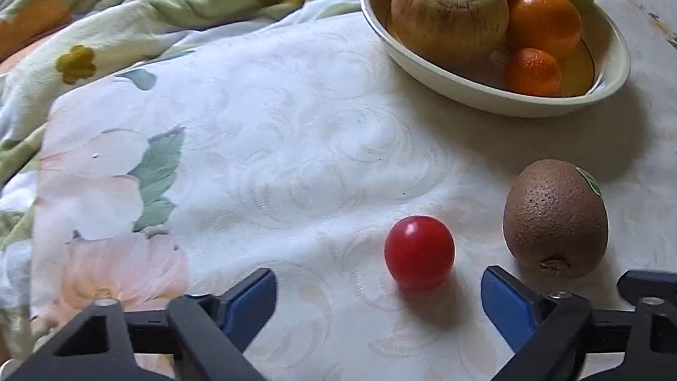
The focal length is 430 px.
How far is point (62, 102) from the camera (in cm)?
23.6
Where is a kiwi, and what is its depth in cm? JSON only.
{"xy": [554, 216], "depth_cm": 16.8}
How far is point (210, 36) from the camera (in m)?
0.57
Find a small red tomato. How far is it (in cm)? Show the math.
Position in the image: (419, 249)
Edge pixels: (419, 216), (419, 290)
Span in pixels = 290 - 216 = 74 px
True span ≈ 3.1 cm
Distance from the camera = focal length * true span / span in pixels = 430 * 3.1 / 74 = 18.0 cm
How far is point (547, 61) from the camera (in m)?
0.23
